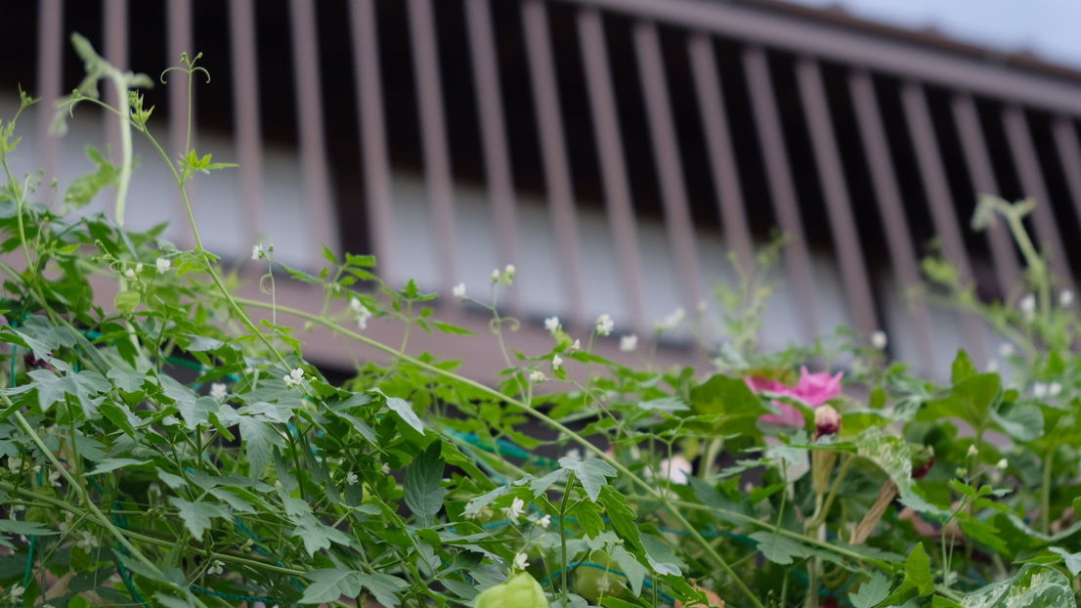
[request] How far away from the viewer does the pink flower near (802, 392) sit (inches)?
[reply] 41.6 in
